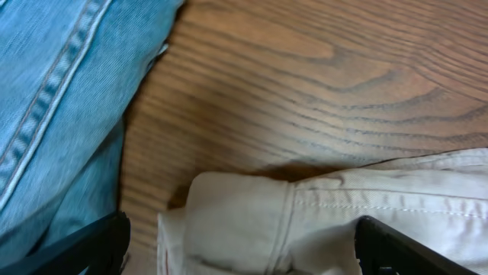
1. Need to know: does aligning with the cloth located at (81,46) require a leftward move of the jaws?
Yes
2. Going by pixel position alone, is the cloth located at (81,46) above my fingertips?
Yes
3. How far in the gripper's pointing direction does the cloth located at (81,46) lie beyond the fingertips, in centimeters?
Approx. 5.3 centimetres
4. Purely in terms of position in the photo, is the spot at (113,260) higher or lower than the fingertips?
Lower
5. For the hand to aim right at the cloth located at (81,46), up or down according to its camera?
Up
